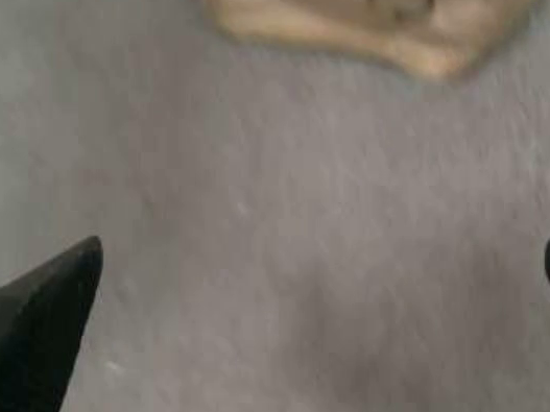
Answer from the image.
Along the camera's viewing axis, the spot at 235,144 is 26.2 cm out.
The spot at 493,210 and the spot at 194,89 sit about 15.9 cm from each other.
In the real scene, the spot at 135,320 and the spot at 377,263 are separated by 11.9 cm, point to point.
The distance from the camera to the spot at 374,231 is 24.9 cm.
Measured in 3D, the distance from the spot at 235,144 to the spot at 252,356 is 8.1 cm.
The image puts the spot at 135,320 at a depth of 24.3 cm.
